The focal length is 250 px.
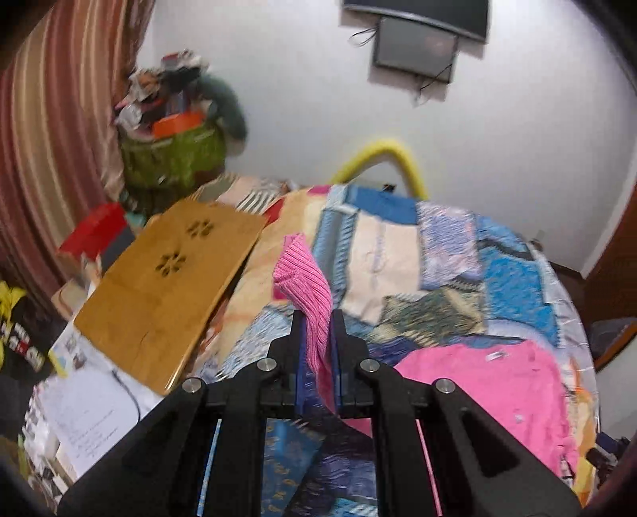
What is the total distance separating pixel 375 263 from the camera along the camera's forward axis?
1.713 feet

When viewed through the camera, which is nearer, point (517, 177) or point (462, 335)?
point (462, 335)

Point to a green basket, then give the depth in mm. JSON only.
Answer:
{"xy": [171, 155], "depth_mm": 992}

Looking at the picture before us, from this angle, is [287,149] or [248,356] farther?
[287,149]

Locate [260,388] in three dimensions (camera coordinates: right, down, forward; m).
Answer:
(-0.018, 0.041, 0.068)

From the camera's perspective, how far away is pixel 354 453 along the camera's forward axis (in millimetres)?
215

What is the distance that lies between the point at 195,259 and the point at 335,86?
1.118 m

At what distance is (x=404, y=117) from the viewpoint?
42.68 inches

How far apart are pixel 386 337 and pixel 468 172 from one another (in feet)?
4.167

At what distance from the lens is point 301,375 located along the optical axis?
7.8cm

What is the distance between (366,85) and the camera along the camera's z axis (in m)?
1.022

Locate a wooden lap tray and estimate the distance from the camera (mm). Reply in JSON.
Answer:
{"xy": [167, 290], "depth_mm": 438}

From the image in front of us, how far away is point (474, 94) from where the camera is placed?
2.885 ft

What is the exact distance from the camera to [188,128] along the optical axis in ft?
3.260

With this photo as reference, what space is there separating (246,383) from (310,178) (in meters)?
1.472

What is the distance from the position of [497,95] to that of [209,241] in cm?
150.8

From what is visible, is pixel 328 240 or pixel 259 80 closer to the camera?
pixel 328 240

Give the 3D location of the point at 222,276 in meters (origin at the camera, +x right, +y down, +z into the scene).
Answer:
(-0.203, 0.041, 0.488)

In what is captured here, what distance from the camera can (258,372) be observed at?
0.073m

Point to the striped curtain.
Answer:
[52,131]
